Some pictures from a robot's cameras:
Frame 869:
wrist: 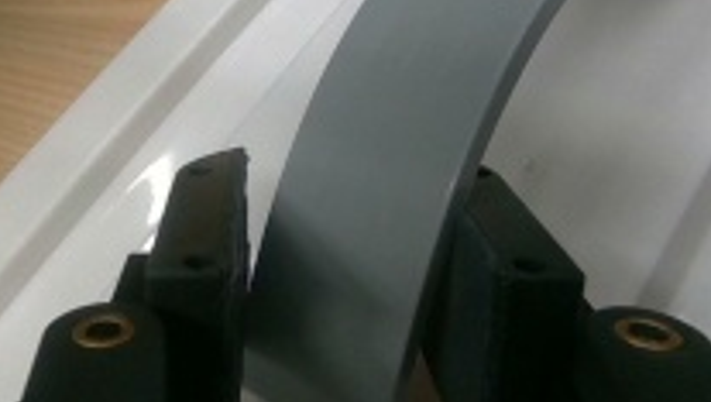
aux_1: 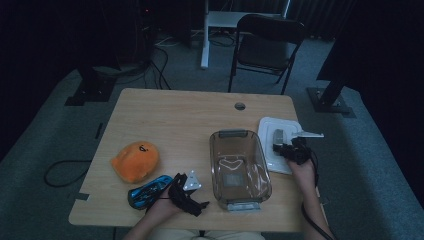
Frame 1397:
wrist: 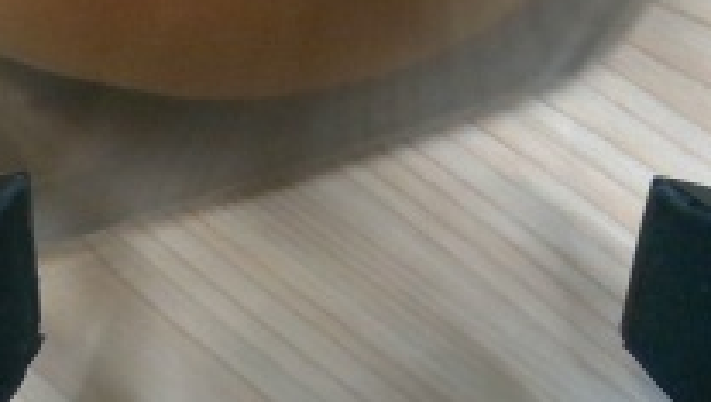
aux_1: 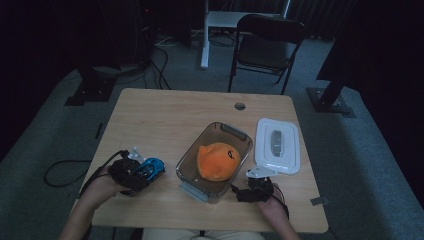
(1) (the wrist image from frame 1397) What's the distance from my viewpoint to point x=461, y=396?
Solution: approximately 119 millimetres
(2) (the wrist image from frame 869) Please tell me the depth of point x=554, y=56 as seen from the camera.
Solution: approximately 173 millimetres
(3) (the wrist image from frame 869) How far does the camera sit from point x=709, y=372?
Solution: approximately 70 millimetres
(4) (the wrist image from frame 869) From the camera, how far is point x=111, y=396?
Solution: approximately 60 millimetres
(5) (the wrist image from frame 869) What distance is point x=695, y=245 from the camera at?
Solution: approximately 149 millimetres
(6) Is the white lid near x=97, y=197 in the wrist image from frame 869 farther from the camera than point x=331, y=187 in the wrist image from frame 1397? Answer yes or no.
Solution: yes
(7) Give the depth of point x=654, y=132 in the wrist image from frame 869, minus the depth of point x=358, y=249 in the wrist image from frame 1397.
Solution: 32 millimetres
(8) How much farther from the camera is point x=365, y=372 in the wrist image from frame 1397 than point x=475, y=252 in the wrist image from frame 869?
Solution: 38 millimetres
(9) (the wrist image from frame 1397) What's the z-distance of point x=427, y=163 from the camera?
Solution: approximately 139 millimetres
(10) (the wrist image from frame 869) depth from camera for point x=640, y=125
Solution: approximately 163 millimetres
